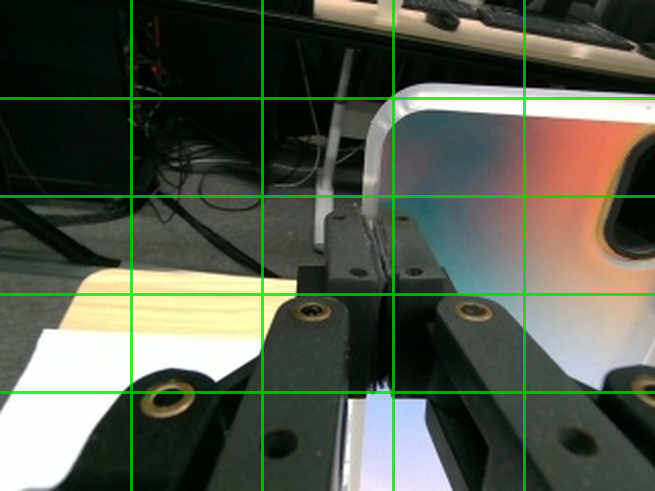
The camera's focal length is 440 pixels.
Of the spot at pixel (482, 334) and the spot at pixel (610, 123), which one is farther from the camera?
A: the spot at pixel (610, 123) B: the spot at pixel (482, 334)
A
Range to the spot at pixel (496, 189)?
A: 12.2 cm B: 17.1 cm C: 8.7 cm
A
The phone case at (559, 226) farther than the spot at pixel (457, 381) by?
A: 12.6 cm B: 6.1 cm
B
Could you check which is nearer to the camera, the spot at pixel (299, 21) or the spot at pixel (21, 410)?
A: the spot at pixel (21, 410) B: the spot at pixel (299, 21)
A
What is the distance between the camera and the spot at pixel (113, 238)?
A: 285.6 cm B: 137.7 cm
B
